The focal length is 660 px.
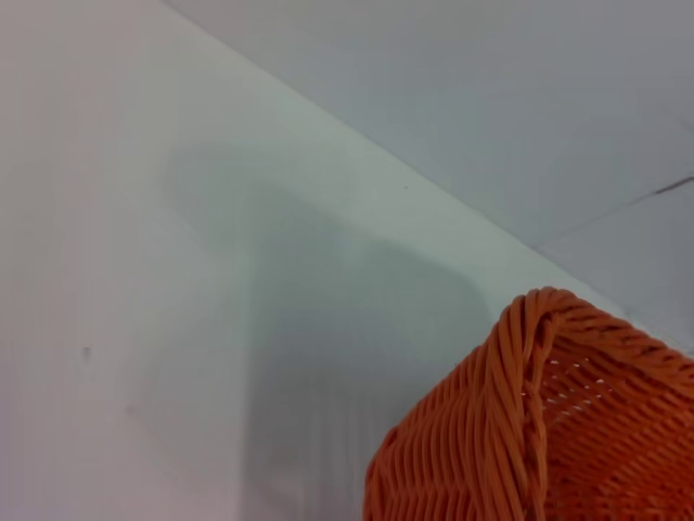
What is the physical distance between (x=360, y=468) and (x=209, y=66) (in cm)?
22.5

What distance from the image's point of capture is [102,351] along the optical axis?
0.802 feet

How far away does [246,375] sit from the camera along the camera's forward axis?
29.0 centimetres

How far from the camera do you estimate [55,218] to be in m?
0.253

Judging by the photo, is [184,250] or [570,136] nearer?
[184,250]

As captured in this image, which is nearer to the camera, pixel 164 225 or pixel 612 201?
pixel 164 225

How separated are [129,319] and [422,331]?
203 mm

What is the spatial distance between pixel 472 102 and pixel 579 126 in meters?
0.078

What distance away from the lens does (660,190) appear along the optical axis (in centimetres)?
50.8

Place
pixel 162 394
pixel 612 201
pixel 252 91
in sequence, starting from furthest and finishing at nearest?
1. pixel 612 201
2. pixel 252 91
3. pixel 162 394

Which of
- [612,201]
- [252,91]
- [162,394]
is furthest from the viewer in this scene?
[612,201]

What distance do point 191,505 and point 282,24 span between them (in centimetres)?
25.7

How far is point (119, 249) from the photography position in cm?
26.8

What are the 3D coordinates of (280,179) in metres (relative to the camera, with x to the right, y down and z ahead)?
(-0.033, -0.047, 0.366)

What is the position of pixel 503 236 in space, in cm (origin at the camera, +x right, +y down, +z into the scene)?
(14.0, -2.3, 56.4)

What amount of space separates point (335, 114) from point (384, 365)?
0.564 ft

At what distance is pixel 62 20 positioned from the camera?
297mm

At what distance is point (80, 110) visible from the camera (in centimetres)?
28.4

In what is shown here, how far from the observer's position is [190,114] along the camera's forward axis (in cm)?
33.3

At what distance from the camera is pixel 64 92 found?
28.1cm

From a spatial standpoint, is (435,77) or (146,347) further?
(435,77)

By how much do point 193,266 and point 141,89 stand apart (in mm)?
91

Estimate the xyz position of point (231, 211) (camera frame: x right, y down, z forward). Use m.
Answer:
(-0.053, -0.026, 0.326)
